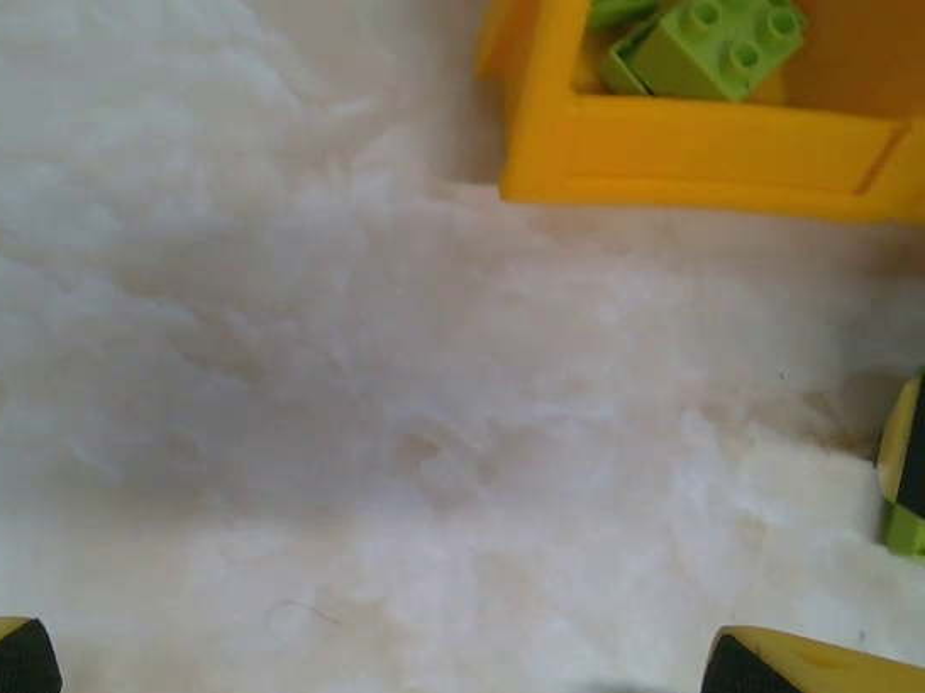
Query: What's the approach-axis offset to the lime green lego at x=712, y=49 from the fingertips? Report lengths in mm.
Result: ~142 mm
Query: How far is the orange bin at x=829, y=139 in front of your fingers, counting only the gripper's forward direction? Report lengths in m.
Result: ~0.124 m
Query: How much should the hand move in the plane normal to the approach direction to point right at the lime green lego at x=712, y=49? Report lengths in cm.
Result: Right 9.3 cm; up 8.2 cm
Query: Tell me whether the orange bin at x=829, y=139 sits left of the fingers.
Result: Nope
